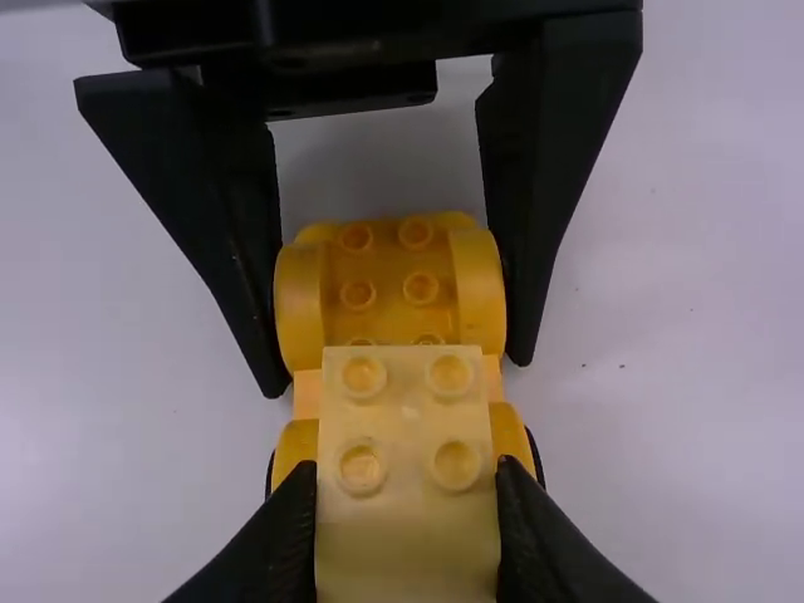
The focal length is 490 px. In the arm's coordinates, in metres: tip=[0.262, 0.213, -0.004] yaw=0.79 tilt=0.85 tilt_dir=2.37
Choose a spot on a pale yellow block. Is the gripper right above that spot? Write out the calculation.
Pale yellow block: at (408, 421)
Where the gripper would land: (407, 487)
Gap right in the image ≈ 0.000 m
Gap up in the image ≈ 0.011 m
Image right, in the arm's axes = (cos(yaw), sin(yaw)) = (cos(0.79), sin(0.79)) = (0.704, 0.710)
Image up, in the arm's axes = (-sin(yaw), cos(yaw)) = (-0.710, 0.704)
Move = gap right * image right + gap up * image up = 0.000 * (0.704, 0.710) + 0.011 * (-0.710, 0.704) = (-0.008, 0.008) m
New position = tip + move = (0.262, 0.213) + (-0.008, 0.008) = (0.254, 0.221) m
Distance to move = sqrt((-0.008)^2 + 0.008^2) = 0.011 m
Lined up (within 0.02 m)? 0.011 < 0.02, so yes
